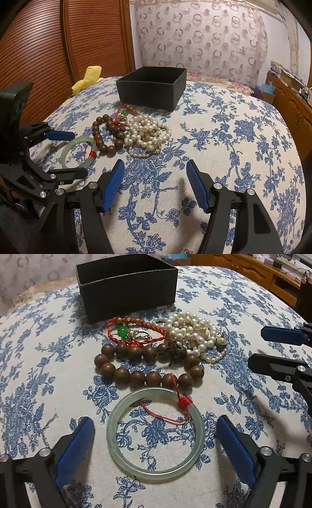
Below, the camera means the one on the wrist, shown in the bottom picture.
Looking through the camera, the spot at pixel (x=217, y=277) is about 32.2 cm away.
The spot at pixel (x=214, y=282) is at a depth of 29.5 cm.
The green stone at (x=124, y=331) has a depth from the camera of 17.8 cm.
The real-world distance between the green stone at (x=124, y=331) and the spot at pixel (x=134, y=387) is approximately 7.4 cm.
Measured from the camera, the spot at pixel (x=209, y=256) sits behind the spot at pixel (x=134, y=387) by 113.9 cm.
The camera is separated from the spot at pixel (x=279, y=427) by 11.7 cm.
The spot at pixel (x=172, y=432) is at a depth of 11.9 cm.
